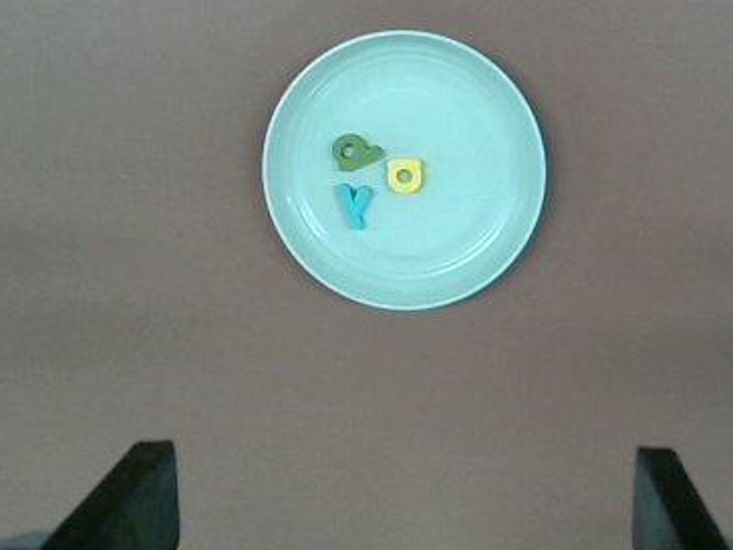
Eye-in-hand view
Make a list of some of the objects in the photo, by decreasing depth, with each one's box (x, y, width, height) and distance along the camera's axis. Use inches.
- turquoise plate: [262, 30, 284, 280], 22.4 in
- yellow letter: [387, 157, 36, 36], 22.4 in

